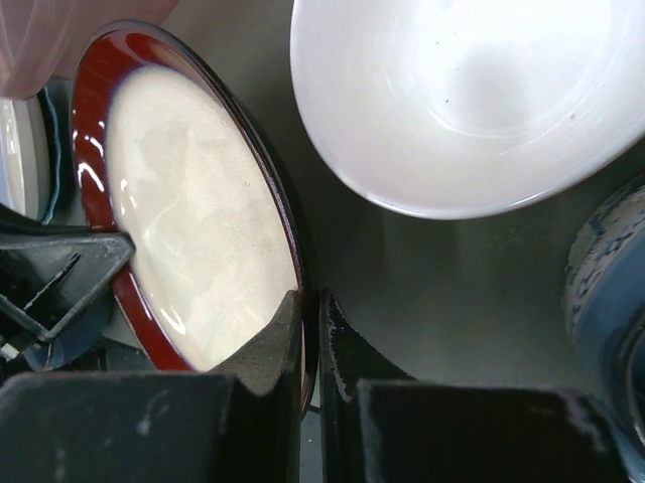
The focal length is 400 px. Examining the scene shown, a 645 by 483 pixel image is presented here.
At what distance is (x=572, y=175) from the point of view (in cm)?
8.7

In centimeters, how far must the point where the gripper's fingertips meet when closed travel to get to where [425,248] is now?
6.1

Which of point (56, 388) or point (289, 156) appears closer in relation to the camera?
point (56, 388)

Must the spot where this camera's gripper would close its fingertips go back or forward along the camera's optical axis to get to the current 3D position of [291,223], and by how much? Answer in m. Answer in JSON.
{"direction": "back", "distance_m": 0.033}

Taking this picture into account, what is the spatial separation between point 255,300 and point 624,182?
0.150 metres

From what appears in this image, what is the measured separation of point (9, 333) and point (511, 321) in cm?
28.5

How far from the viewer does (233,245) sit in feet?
0.614

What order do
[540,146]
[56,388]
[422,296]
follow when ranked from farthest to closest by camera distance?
[422,296]
[540,146]
[56,388]

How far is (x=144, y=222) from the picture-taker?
0.236 m

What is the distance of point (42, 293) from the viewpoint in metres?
0.251

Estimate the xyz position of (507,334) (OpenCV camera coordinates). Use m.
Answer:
(0.074, 0.036, 0.157)

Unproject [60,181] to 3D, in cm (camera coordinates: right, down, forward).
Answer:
(-30.0, -7.3, 44.8)

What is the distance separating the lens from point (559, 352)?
14.5cm

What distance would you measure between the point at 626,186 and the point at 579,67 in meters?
0.044

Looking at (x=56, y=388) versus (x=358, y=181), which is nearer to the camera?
(x=56, y=388)

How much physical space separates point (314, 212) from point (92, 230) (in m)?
0.151

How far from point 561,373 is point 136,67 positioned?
217mm

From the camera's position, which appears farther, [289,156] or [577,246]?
[289,156]

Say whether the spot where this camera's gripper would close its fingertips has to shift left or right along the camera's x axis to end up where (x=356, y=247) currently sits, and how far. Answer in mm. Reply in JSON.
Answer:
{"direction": "right", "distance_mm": 21}

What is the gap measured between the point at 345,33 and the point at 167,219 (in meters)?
0.136

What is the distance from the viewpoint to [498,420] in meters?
0.032

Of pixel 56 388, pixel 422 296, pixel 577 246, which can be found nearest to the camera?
pixel 56 388

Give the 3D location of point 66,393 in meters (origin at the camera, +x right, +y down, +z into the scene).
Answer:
(-0.022, 0.013, 0.033)

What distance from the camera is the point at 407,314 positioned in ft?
0.609

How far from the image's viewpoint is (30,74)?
0.224 metres

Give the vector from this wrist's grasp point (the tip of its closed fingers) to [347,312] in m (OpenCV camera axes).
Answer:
(0.017, 0.016, 0.060)

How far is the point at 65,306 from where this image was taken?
0.258 metres
